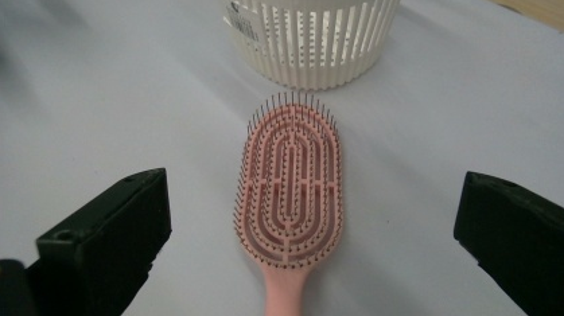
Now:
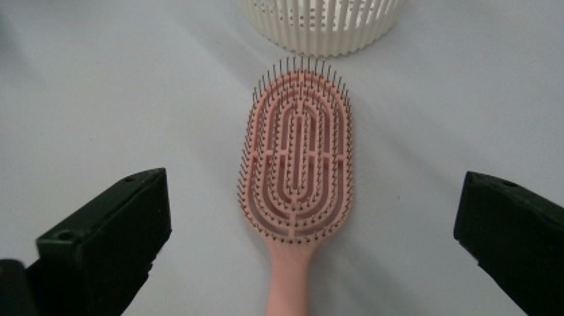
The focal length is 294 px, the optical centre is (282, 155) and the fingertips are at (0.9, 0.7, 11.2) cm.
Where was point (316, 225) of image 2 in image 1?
[309, 249]
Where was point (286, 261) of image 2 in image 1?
[280, 285]
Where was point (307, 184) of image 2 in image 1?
[300, 211]
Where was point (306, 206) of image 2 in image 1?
[299, 232]
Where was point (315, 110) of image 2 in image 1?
[306, 141]
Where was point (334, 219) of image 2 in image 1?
[326, 244]
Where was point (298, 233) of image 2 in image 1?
[291, 258]
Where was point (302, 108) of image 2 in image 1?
[294, 138]
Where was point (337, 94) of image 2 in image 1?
[326, 125]
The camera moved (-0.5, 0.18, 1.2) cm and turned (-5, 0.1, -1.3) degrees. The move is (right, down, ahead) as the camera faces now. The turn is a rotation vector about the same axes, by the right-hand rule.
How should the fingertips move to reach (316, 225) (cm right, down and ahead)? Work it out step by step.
Match in image 1: (309, 249)
Lens distortion: small
With the camera's turn undone = (309, 249) rotated by (5, -0.1, 1.3) degrees = (306, 222)
Parallax in x = 306 − 316 = -10 px
Pixels from centre = 306 − 282 = 24 px
Depth = (focal length × move right − pixels from centre × move ahead) ÷ parallax = (294 × (-0.5) − 24 × 1.2) ÷ (-10) = (-147 − 28.8) ÷ (-10) = -175.8 ÷ (-10) = 17.6 cm
Right of the camera = (x − centre x) × depth ÷ focal length = (316 − 282) × 17.6 ÷ 294 = 2.0 cm
Down from the camera = (y − centre y) × depth ÷ focal length = (225 − 155) × 17.6 ÷ 294 = 4.2 cm
From the fingertips = (right, down, depth) − fingertips = (2.0, 4.2, 17.6) − (0.9, 0.7, 11.2) = (1.1, 3.5, 6.4) cm
Is that point where the fingertips would close? no
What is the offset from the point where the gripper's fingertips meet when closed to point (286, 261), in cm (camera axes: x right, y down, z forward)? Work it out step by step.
Match in image 1: (280, 285)
Lens distortion: small
With the camera's turn undone = (280, 285) rotated by (5, -0.1, 1.3) degrees = (277, 255)
Parallax in x = 277 − 286 = -9 px, too small to triangulate
Depth ≈ 15.8 cm
Right of the camera = (x − centre x) × depth ÷ focal length = (286 − 282) × 15.8 ÷ 294 = 0.2 cm
Down from the camera = (y − centre y) × depth ÷ focal length = (261 − 155) × 15.8 ÷ 294 = 5.7 cm
From the fingertips = (right, down, depth) − fingertips = (0.2, 5.7, 15.8) − (0.9, 0.7, 11.2) = (-0.7, 5.0, 4.6) cm
Is that point where the fingertips would close? no
